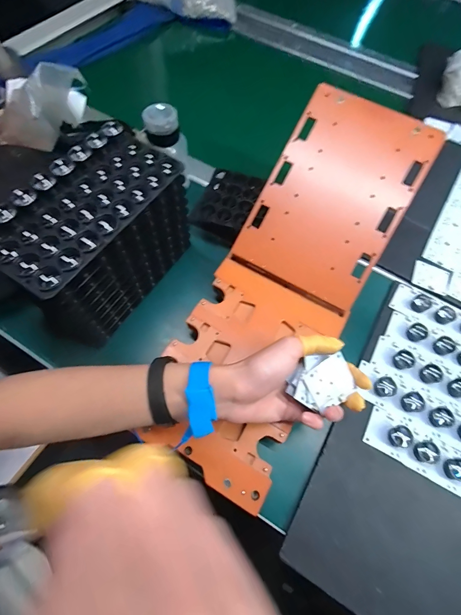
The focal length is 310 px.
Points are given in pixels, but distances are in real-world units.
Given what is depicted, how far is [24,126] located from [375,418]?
62.7cm

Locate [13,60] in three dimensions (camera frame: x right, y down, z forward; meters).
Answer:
(-0.417, -0.476, 0.590)

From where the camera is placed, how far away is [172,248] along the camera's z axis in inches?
16.11

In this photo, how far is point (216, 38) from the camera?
720 millimetres

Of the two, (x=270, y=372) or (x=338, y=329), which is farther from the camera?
(x=338, y=329)

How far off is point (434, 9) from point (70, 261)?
7.312 feet

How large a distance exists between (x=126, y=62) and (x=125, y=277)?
618 millimetres

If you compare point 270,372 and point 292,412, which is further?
point 292,412

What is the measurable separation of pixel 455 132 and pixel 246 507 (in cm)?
70.5

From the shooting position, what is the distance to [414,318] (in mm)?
406

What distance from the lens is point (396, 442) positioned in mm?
338

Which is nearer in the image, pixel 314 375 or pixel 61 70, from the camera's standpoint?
pixel 314 375

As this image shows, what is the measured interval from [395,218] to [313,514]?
33.5cm

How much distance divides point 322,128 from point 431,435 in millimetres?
381

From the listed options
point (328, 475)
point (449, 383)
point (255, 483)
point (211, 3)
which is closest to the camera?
point (255, 483)

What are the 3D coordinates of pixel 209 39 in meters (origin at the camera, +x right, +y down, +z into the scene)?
(-0.049, -0.632, 0.723)

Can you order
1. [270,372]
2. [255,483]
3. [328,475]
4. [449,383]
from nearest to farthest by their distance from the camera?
[270,372]
[255,483]
[328,475]
[449,383]

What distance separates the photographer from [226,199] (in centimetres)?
43.0

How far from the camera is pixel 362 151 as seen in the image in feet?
1.20

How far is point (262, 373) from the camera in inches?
10.39

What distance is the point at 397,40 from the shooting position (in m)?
1.67

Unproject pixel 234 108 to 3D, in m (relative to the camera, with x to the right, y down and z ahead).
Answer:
(0.012, -0.533, 0.821)

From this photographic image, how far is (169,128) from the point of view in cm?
39.6
